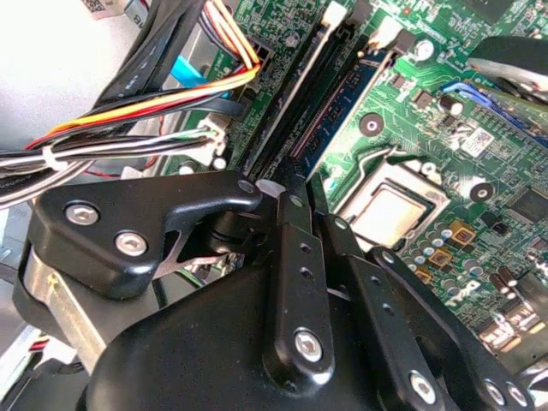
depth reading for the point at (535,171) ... 17.7cm
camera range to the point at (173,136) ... 13.3cm
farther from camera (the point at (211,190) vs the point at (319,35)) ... the point at (319,35)
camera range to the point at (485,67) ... 11.8cm
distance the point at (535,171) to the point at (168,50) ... 18.8cm
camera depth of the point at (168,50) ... 10.8cm
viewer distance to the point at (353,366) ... 7.4cm
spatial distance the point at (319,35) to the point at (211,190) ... 7.5cm
